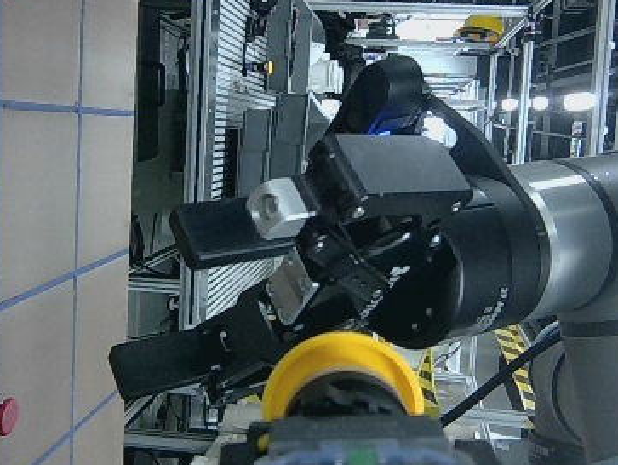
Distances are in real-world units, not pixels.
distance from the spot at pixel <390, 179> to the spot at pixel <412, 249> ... 3.6 cm
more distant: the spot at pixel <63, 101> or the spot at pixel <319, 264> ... the spot at pixel <63, 101>
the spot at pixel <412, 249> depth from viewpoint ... 27.8 cm
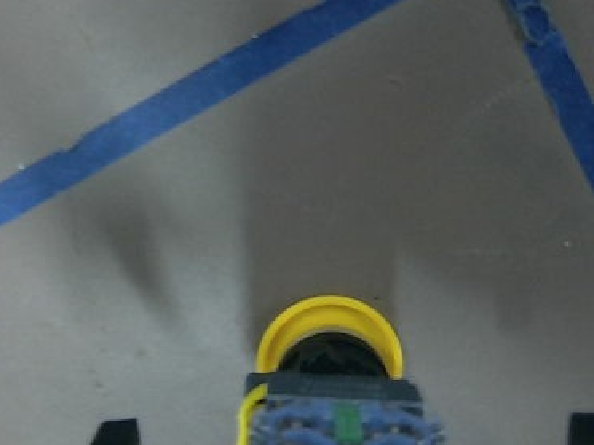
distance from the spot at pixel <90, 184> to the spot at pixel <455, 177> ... 9.6 cm
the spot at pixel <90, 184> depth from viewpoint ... 19.7 cm
